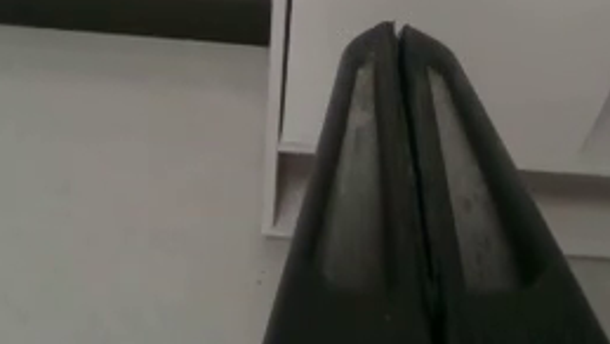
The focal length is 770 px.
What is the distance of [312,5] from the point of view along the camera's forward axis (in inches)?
17.09

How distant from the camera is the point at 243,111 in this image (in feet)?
2.278

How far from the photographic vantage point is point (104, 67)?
0.711 meters

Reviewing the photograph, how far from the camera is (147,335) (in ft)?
1.919

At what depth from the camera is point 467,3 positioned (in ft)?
1.414

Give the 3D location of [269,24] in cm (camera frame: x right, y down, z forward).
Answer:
(-3.3, -14.1, 71.6)

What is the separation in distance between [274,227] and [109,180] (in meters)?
0.148

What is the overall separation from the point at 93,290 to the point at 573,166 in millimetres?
372

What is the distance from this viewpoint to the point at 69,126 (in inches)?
26.66

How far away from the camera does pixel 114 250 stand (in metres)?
0.620

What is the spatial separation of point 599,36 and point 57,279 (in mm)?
430

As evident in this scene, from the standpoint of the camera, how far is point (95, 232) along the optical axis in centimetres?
62.8

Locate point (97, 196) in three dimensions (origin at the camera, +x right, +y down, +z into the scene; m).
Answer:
(-0.171, 0.018, 0.644)

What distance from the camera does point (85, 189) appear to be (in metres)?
0.646

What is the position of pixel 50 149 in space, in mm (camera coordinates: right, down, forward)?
(-217, -21, 663)
